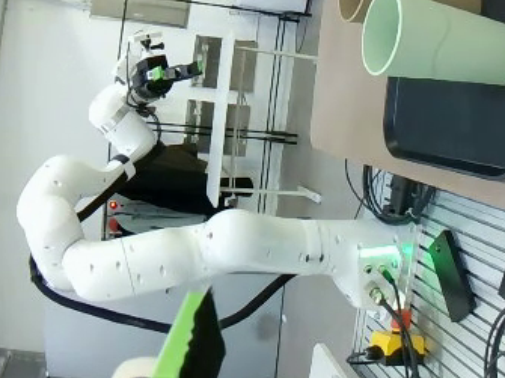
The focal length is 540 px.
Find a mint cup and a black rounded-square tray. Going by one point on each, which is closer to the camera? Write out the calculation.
Mint cup: at (421, 38), depth ≈ 48.4 cm
Black rounded-square tray: at (472, 128), depth ≈ 62.9 cm
Depths: 48.4 < 62.9
Answer: mint cup
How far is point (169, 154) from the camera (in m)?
4.099
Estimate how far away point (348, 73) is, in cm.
102.4
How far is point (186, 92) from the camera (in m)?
4.354
